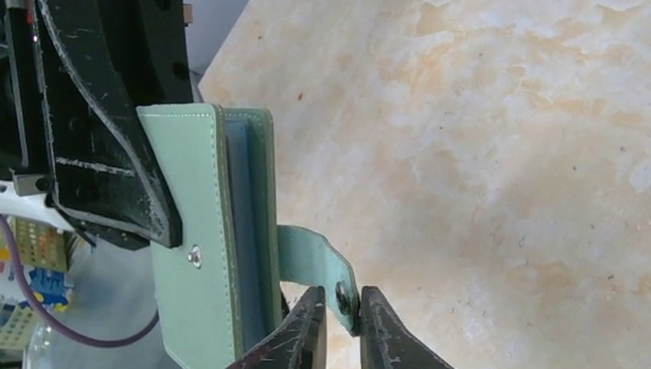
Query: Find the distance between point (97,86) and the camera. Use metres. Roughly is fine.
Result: about 0.22 metres
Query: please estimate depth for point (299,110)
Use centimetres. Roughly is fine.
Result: about 52 centimetres
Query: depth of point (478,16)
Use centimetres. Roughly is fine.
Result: about 38 centimetres
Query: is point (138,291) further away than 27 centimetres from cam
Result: yes
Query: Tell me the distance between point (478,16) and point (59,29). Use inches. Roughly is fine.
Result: about 11 inches
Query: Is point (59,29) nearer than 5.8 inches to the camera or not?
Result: no
